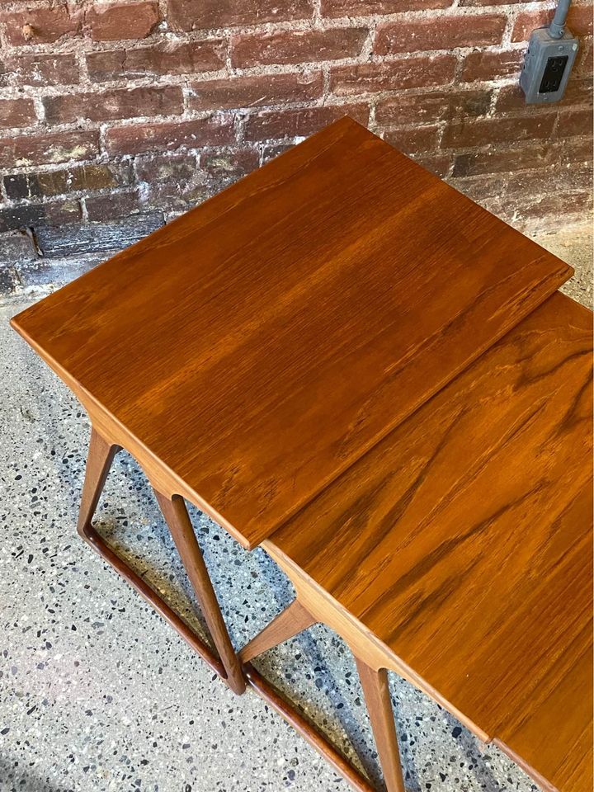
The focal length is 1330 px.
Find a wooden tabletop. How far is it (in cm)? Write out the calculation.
Location: (289, 321)
Edge pixels: (83, 403), (512, 230)
Span in pixels = √((512 − 83)² + (403 − 230)²) = 463 px
Physical span ≈ 53.8 cm
Distance = focal length × physical span ÷ span in pixels = 1330 × 53.8 ÷ 463 = 154.5 cm
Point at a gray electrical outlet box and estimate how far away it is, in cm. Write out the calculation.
Location: (547, 66)
Edge pixels: (535, 102), (565, 30)
Span in pixels = √((565 − 535)² + (102 − 30)²) = 78 px
Physical span ≈ 11.2 cm
Distance = focal length × physical span ÷ span in pixels = 1330 × 11.2 ÷ 78 = 191.0 cm
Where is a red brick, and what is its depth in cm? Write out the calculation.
Location: (114, 104)
Edge pixels: (46, 110), (181, 99)
Span in pixels = √((181 − 46)² + (110 − 99)²) = 135 px
Physical span ≈ 18.8 cm
Distance = focal length × physical span ÷ span in pixels = 1330 × 18.8 ÷ 135 = 185.2 cm
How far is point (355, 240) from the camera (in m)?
1.62
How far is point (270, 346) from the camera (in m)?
1.53
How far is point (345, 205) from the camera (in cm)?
164.4
